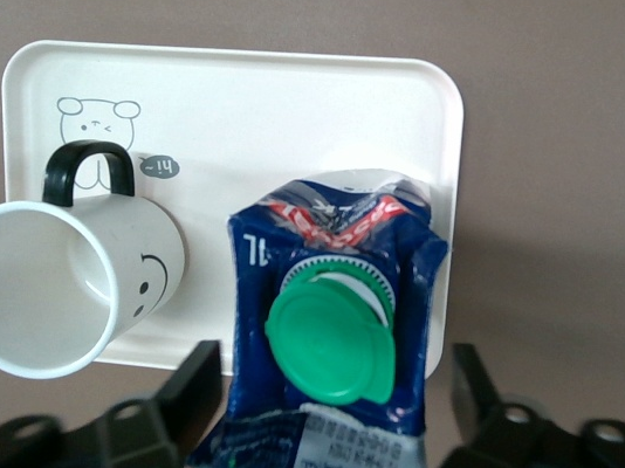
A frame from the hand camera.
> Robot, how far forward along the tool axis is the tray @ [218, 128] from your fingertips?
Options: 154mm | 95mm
154mm
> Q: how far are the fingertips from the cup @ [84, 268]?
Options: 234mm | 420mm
234mm
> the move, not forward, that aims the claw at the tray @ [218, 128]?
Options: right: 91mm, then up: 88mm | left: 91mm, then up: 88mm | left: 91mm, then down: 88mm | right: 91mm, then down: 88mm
left: 91mm, then up: 88mm
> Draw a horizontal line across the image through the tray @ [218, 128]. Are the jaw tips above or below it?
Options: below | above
below
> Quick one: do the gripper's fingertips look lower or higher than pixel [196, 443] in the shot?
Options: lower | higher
higher
